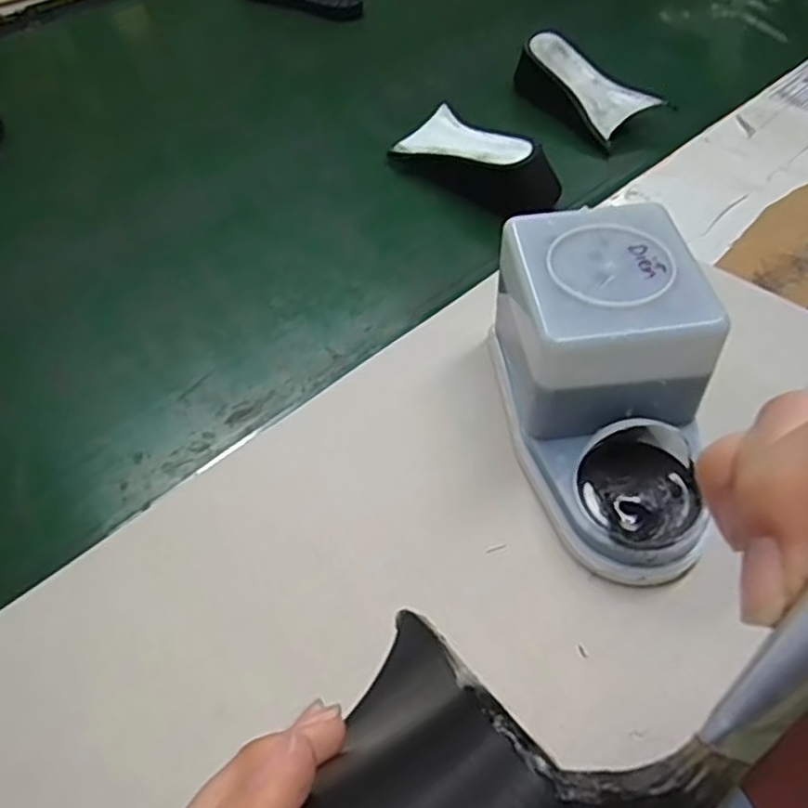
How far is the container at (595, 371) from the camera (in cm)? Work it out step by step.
Edges: (648, 202), (607, 580)
Real size ≈ 21.3 cm
Size in pixels = √((648 − 607)² + (580 − 202)²) = 380 px
Focal length ≈ 690 px
Distance from the camera = focal length × real size ÷ size in pixels = 690 × 21.3 ÷ 380 = 38.7 cm
